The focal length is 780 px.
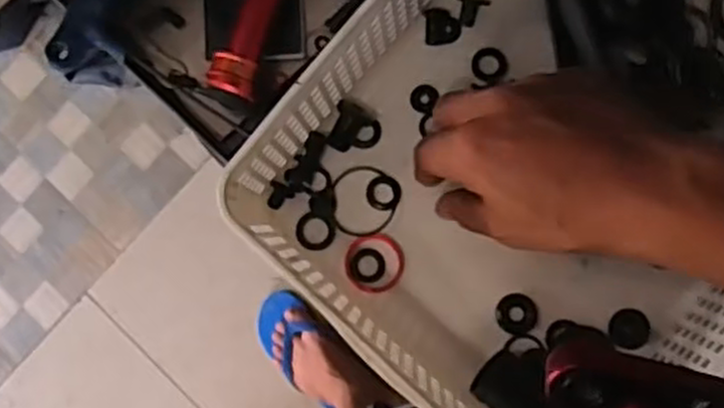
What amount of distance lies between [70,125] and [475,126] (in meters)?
1.23

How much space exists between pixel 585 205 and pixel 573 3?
15.7cm

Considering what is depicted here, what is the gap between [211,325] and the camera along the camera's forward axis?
4.628 feet

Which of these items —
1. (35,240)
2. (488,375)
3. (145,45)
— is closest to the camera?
(488,375)

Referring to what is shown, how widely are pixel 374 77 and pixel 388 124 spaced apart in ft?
0.09

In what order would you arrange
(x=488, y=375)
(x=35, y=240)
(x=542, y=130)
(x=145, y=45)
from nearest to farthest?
(x=542, y=130)
(x=488, y=375)
(x=145, y=45)
(x=35, y=240)

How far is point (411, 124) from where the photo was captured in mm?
465

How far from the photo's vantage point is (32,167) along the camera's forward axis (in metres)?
1.40

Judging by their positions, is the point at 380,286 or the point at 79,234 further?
the point at 79,234

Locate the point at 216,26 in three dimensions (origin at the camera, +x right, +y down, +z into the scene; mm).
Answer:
(-95, -116, 505)

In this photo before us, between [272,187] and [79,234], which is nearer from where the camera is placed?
[272,187]

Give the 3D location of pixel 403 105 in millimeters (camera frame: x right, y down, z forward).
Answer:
(24, -59, 465)

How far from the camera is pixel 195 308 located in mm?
1413

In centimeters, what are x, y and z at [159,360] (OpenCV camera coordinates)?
(-36.6, 28.1, 140.6)

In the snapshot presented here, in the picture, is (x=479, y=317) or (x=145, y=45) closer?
(x=479, y=317)

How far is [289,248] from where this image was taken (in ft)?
1.49

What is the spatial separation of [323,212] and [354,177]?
0.092 ft

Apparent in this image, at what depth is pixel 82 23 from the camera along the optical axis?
1.590 ft

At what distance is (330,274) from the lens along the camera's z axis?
0.46m

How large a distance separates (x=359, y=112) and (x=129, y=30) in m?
0.17

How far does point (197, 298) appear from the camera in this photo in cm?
141.3

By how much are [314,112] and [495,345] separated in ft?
0.56

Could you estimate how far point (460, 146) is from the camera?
0.36m
